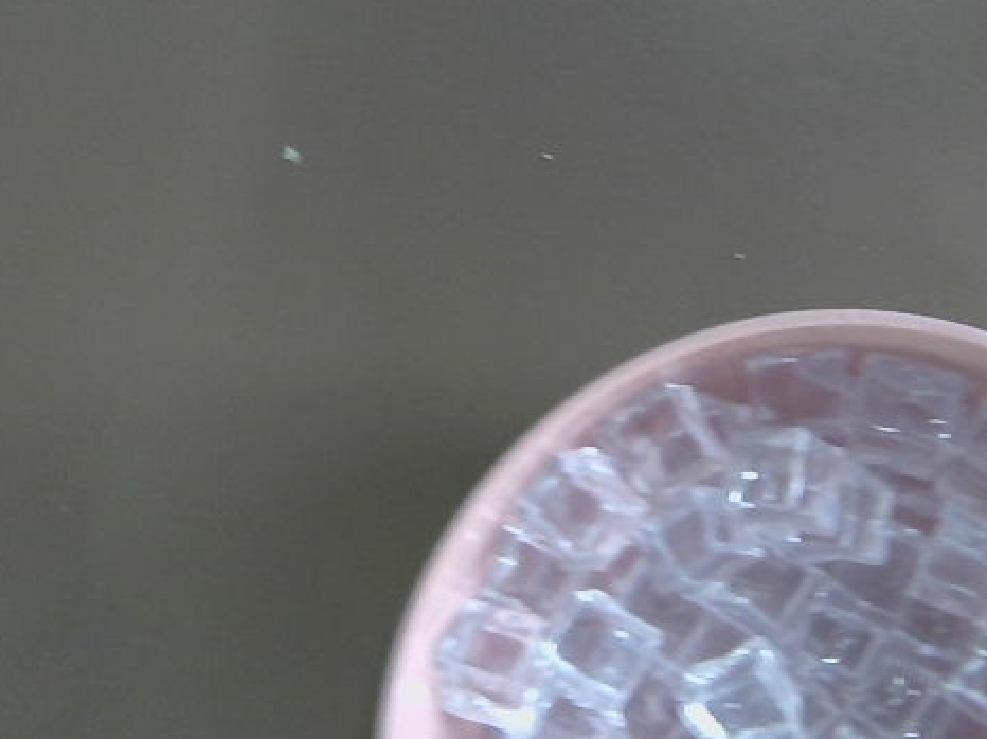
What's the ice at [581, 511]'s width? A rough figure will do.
Looks like 1 in.

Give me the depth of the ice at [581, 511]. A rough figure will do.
10 in, roughly.

